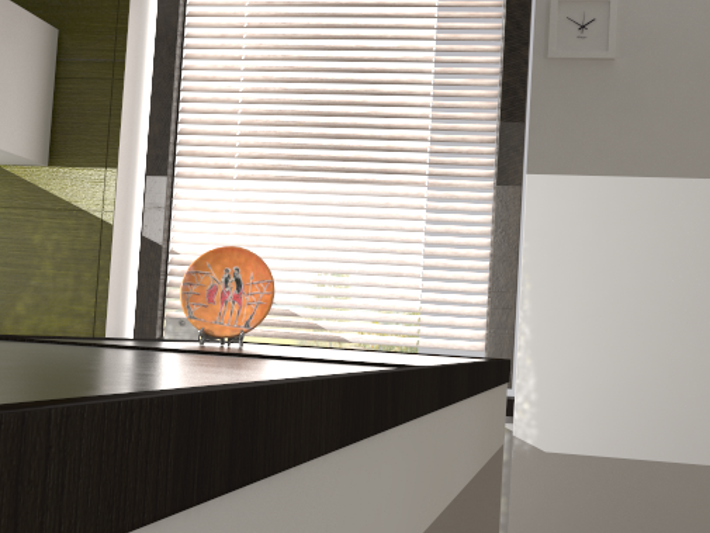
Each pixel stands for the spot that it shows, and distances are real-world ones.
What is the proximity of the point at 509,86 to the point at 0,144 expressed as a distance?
4.96 ft

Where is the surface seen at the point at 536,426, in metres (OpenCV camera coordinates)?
(0.49, 0.44, 3.43)

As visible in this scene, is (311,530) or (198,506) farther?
(311,530)

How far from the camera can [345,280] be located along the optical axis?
12.7 ft

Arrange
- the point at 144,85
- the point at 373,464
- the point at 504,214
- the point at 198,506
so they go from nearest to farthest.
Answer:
the point at 198,506, the point at 373,464, the point at 504,214, the point at 144,85

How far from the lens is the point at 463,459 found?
1.93 metres

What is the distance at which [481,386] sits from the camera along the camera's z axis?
2.15 metres

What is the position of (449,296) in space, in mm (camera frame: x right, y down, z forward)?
(285, 89, 3810)

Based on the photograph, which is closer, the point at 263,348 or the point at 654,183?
the point at 263,348

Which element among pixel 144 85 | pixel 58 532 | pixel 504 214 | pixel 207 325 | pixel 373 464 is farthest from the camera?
pixel 144 85

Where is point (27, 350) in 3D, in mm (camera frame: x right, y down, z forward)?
(-318, 82, 1198)

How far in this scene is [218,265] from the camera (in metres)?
2.40

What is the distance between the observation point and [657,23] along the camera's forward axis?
3.44m

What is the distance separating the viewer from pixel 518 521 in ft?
11.2

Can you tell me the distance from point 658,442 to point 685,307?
0.37 meters

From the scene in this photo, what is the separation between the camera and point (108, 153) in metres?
3.82

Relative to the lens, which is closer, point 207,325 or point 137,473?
point 137,473

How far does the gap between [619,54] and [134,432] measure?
124 inches

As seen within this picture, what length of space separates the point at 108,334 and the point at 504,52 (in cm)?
148

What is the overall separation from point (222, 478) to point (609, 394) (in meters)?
2.89

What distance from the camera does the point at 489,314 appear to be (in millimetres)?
3738

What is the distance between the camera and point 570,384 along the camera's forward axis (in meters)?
3.42

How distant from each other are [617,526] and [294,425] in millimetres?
2773
